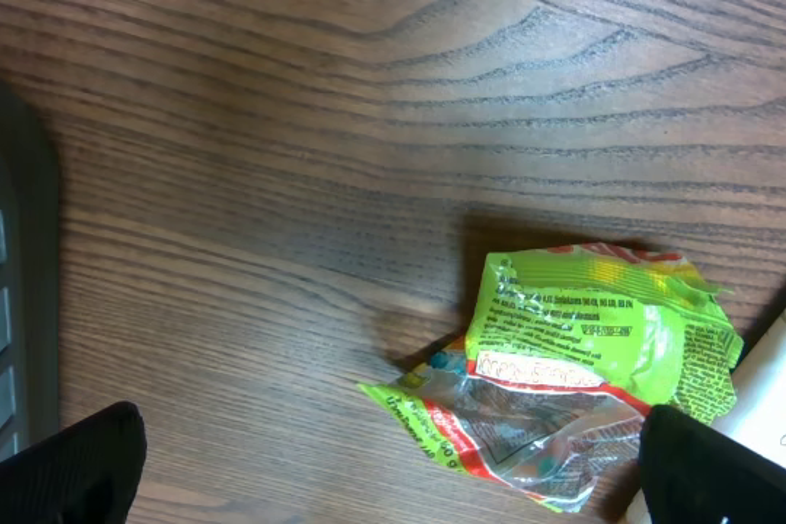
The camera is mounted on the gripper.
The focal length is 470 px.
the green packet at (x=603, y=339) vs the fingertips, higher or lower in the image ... Higher.
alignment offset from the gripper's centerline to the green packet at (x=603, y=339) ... 0.07 metres right; 0.02 metres down.
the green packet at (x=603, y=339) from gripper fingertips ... 0.10 metres.
